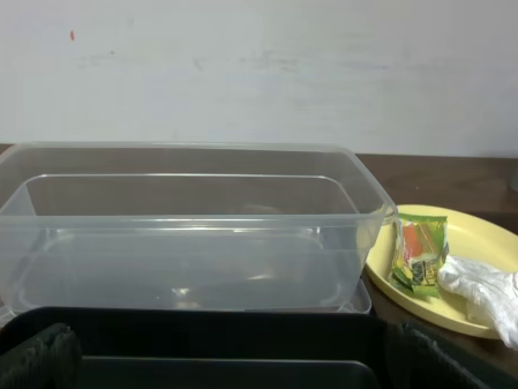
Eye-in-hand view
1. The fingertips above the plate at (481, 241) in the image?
no
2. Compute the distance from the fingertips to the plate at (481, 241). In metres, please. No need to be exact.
0.41 meters
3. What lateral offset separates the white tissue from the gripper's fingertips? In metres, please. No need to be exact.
0.22 meters right
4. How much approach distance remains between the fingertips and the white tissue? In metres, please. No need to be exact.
0.15 meters
